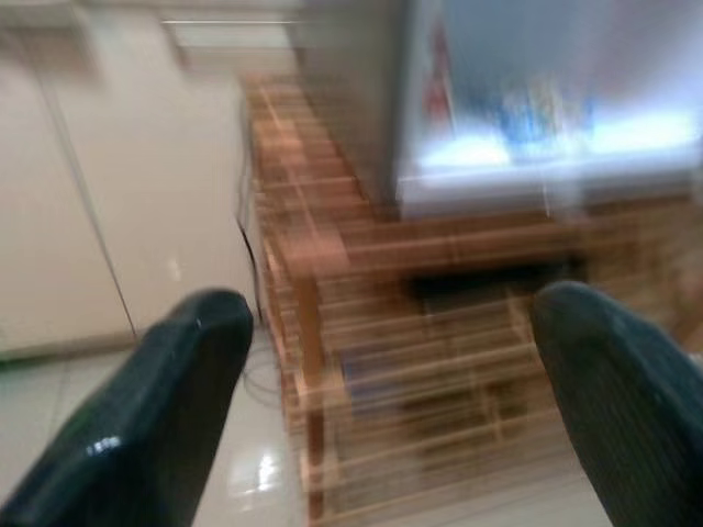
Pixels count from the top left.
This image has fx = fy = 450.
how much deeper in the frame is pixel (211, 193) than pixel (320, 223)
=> 16.8 in
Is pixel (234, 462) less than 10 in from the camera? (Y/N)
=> N
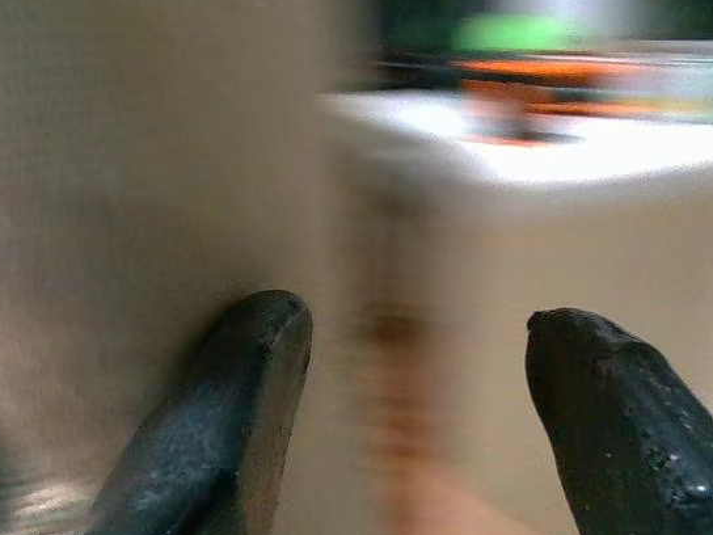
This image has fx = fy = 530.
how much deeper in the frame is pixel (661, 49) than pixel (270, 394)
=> 30.6 in
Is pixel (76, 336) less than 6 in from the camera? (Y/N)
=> Y
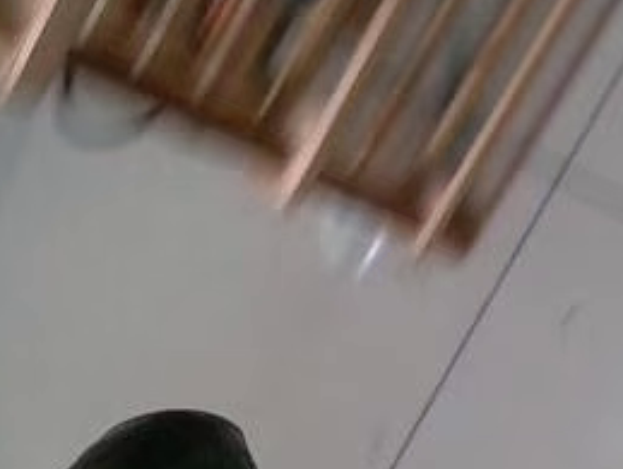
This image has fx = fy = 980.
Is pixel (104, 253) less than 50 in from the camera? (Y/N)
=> Y
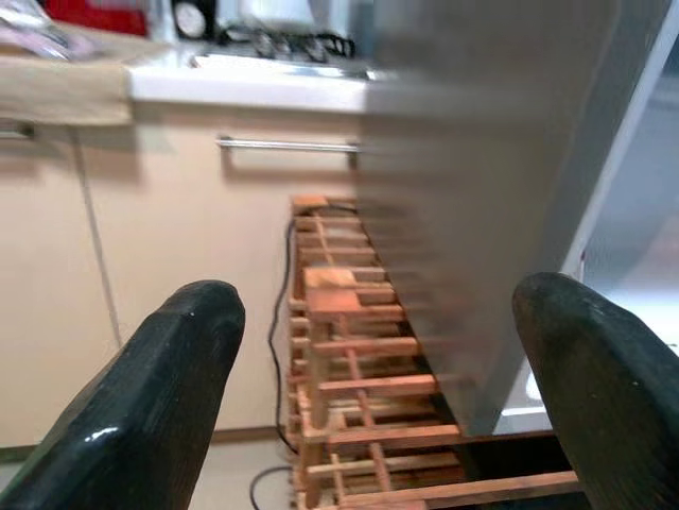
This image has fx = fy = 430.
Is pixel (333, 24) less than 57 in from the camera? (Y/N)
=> Y
